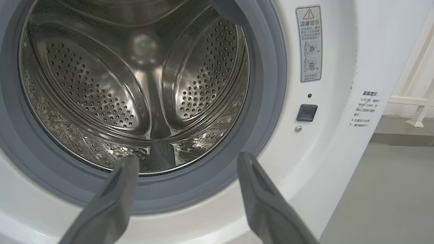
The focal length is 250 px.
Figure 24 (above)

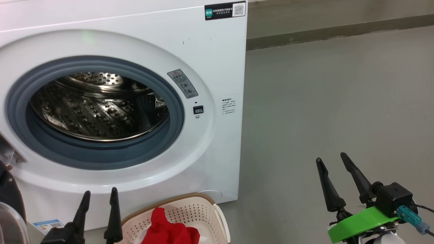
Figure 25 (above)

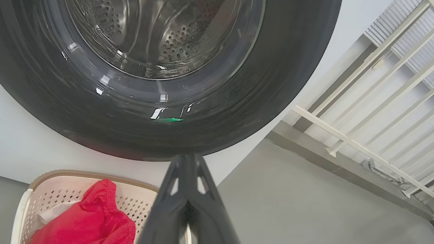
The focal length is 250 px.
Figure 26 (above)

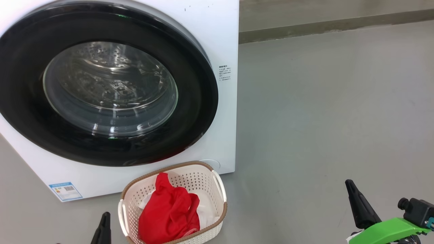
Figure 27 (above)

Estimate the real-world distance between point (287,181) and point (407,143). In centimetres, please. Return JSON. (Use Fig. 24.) {"result_cm": 148.8}
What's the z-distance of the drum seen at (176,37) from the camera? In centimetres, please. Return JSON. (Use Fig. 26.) {"result_cm": 42.9}
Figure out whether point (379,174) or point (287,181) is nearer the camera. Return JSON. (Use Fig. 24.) {"result": "point (287,181)"}
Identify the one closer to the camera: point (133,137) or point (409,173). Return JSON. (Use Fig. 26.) {"result": "point (133,137)"}
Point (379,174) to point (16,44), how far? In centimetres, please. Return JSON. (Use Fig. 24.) {"result_cm": 144.9}
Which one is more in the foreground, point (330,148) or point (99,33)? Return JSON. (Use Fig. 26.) {"result": "point (99,33)"}
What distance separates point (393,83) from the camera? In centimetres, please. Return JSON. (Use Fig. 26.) {"result_cm": 162.8}
